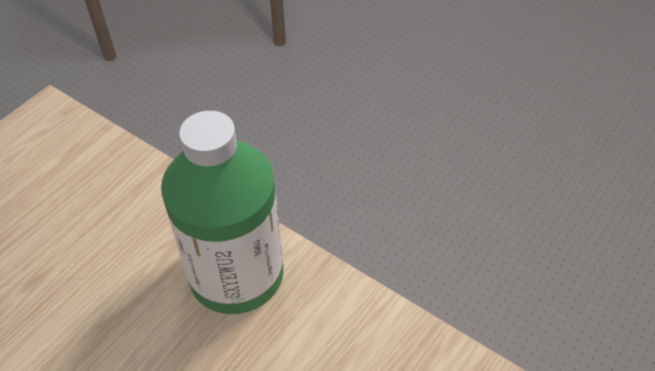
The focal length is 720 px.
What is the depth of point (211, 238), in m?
0.420
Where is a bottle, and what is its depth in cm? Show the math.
Position in the image: (224, 216)
Endpoints: (172, 227), (275, 196)
Size in the image = sqrt((275 - 172)^2 + (227 - 196)^2) = 108 px
True size ≈ 6.4 cm
Distance = focal length * true size / size in the image = 720 * 6.4 / 108 = 42.7 cm
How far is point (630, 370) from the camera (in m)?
1.138
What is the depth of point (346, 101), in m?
1.516
